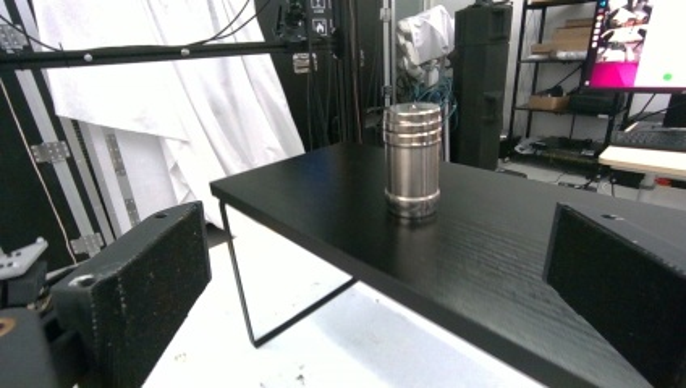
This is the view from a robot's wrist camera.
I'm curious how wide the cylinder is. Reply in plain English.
Side to side, the width of the cylinder is about 3.8 cm.
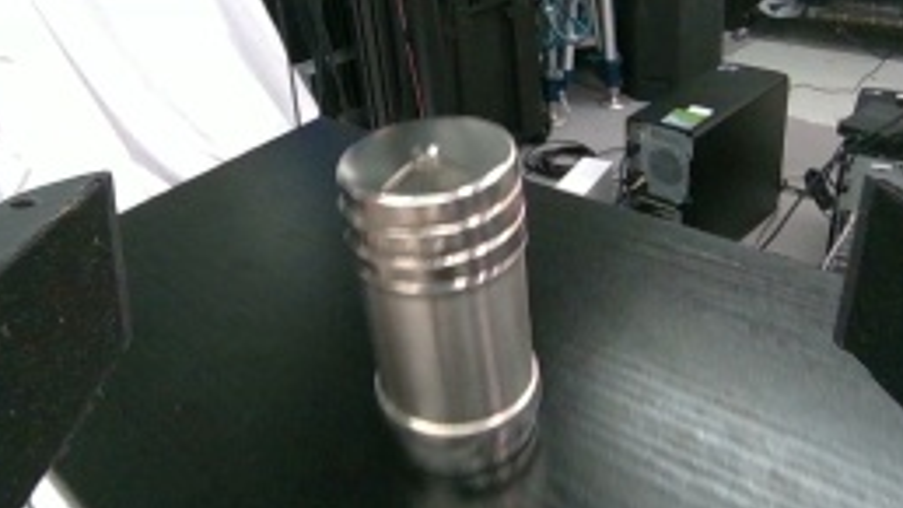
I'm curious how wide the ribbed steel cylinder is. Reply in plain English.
Side to side, the width of the ribbed steel cylinder is about 3.6 cm.
